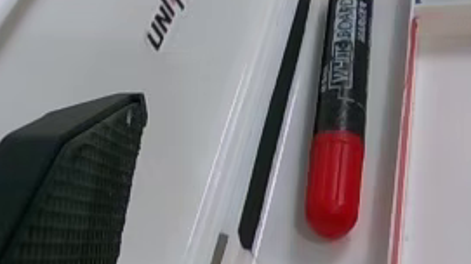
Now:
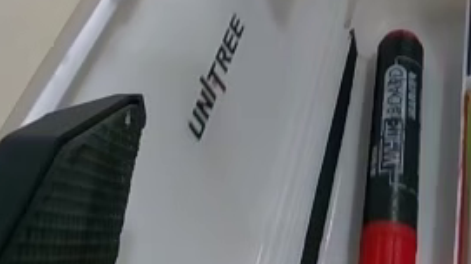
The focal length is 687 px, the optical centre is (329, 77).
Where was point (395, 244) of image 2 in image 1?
[342, 150]
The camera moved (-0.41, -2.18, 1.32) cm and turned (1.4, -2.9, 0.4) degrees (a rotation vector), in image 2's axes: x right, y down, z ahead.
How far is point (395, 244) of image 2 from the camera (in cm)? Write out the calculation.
Match in image 1: (342, 150)
Lens distortion: small
Without the rotation = (342, 150) rotated by (-1.4, 2.9, -0.4) degrees = (378, 167)
Disparity in y = 167 − 244 = -77 px
Pixels from centre = 167 − 77 = 90 px
Depth = (focal length × move down − pixels from centre × move ahead) ÷ disparity = (687 × (-2.18) − 90 × 1.32) ÷ (-77) = (-1497.66 − 118.8) ÷ (-77) = -1616.46 ÷ (-77) = 21.0 cm
